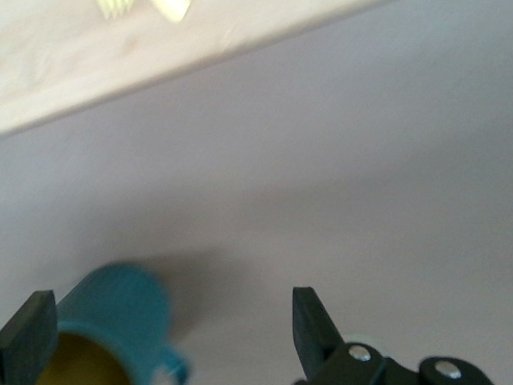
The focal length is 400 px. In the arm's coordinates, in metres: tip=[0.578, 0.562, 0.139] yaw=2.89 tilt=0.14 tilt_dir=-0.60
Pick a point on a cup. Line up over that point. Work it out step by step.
Cup: pixel (114, 316)
Spot straight below the gripper: (210, 218)
Offset right in the image ≈ -0.054 m
Offset up in the image ≈ -0.048 m
Image right, in the arm's axes = (cos(yaw), sin(yaw)) = (cos(2.89), sin(2.89)) = (-0.969, 0.249)
Image up, in the arm's axes = (-sin(yaw), cos(yaw)) = (-0.249, -0.969)
Move = offset right × image right + offset up × image up = -0.054 × (-0.969, 0.249) + (-0.048) × (-0.249, -0.969) = (0.064, 0.033) m
Target = tip + move = (0.578, 0.562) + (0.064, 0.033) = (0.642, 0.595) m
Length of the move = √(0.064² + 0.033²) = 0.072 m
Already lined up (within 0.02 m)? 0.072 ≥ 0.02, so no
